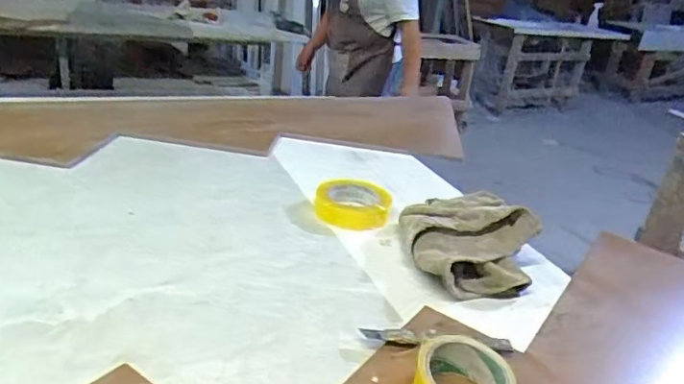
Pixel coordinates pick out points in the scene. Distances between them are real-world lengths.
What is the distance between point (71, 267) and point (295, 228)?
30.4cm

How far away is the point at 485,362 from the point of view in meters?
0.547

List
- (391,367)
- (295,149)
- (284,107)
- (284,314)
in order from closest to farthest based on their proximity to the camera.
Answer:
(391,367), (284,314), (295,149), (284,107)

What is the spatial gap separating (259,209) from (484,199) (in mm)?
344

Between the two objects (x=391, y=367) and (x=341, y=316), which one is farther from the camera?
(x=341, y=316)

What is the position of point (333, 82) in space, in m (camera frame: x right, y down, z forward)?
(-0.038, -0.509, 2.545)

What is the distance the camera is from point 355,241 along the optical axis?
32.08 inches

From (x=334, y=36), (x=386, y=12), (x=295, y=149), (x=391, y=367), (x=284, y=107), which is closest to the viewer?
(x=391, y=367)

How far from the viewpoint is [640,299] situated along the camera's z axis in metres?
0.746

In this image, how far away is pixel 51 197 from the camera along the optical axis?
0.814 metres

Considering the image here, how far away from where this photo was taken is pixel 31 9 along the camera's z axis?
2506 millimetres

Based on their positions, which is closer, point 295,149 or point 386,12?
point 295,149

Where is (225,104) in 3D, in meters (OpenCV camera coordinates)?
(-0.268, -0.202, 1.260)

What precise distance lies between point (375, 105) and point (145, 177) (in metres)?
0.724

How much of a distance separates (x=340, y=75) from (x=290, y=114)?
113.8 cm

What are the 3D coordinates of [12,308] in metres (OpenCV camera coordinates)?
(-0.354, 0.126, 0.591)

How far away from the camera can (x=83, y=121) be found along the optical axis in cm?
111.4

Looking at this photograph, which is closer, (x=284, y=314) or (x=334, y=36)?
(x=284, y=314)

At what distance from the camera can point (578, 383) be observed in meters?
0.582

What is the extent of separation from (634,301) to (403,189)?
545mm

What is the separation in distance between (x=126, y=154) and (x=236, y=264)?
1.405 feet

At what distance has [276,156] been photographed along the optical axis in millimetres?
1088

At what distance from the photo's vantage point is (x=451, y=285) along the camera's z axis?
2.318ft
